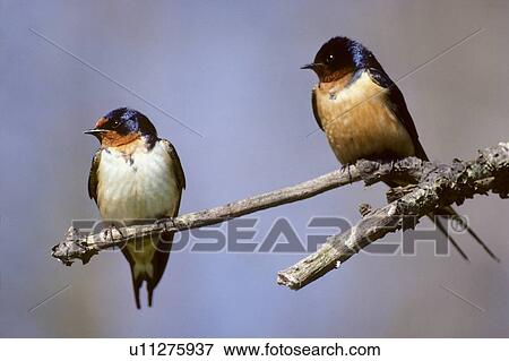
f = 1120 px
Operator: Ignore everything else; how wide is the barn swallow located at (x=365, y=113) in cm?
Robot: 4.9 cm
Operator: Tell me the distance between the camera and the barn swallow located at (x=365, y=113). I need it in cm.
Robot: 63.2 cm
Operator: Along its longest axis, how long is the barn swallow located at (x=365, y=113) in cm?
Robot: 15.5 cm
